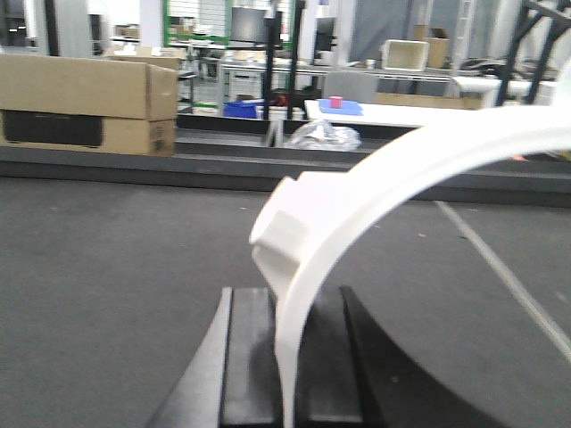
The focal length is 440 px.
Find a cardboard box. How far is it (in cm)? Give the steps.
Location: (37, 84)
Edge pixels: (86, 114), (90, 59)
Size in pixels = sqrt((90 - 86)^2 + (114 - 59)^2) = 55 px
True size: about 13.1 cm
Distance from the camera = focal length * true size / size in pixels = 440 * 13.1 / 55 = 104.8 cm
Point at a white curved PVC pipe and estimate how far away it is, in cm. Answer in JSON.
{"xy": [316, 214], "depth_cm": 8.8}
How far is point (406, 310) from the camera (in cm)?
68.1
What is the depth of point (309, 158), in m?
1.292
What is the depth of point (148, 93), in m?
1.053
